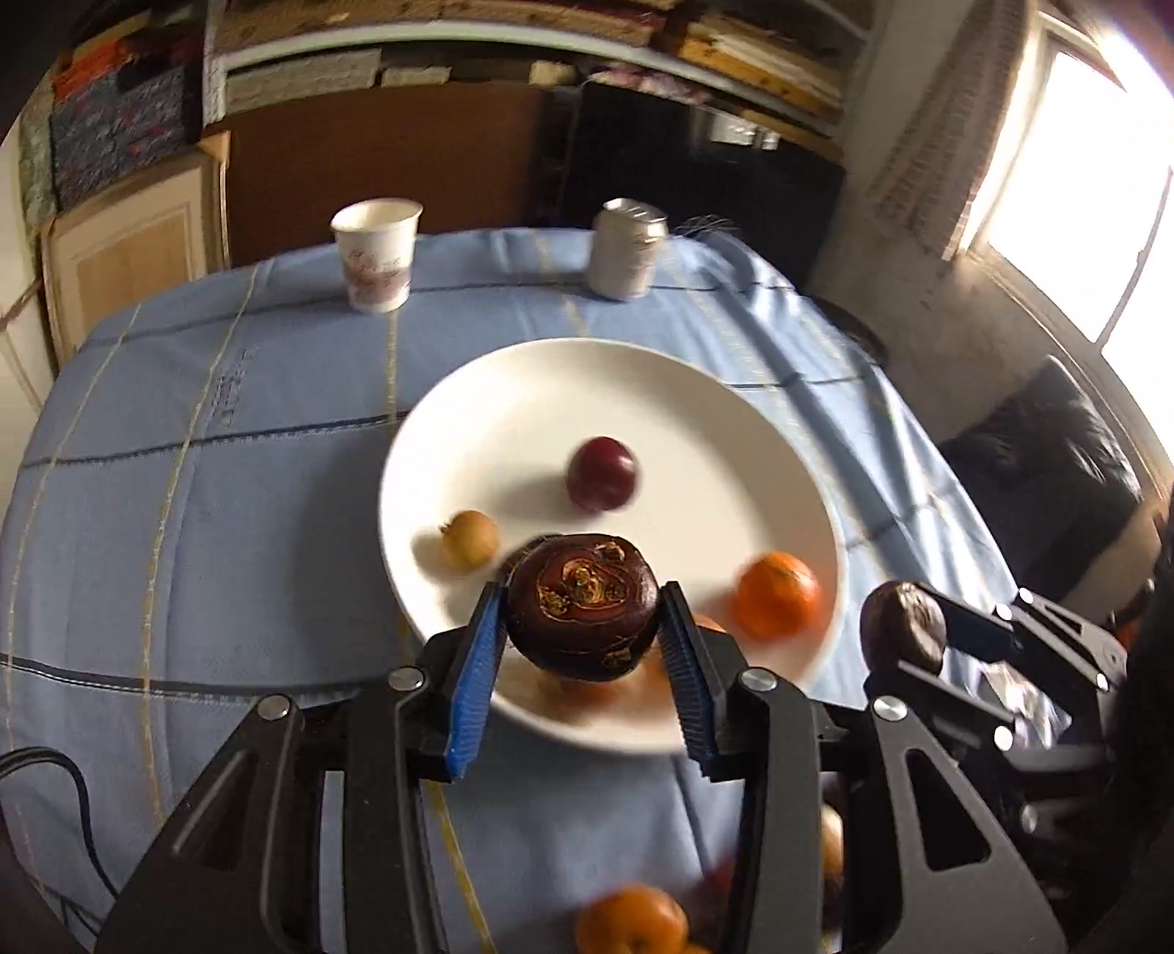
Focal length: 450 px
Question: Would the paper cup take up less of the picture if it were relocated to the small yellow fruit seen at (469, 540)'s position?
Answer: no

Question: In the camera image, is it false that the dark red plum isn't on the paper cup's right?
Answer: yes

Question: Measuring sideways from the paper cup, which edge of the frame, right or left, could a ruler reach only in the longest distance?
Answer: right

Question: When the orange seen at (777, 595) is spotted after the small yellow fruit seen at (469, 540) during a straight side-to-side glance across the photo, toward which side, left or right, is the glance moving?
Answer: right

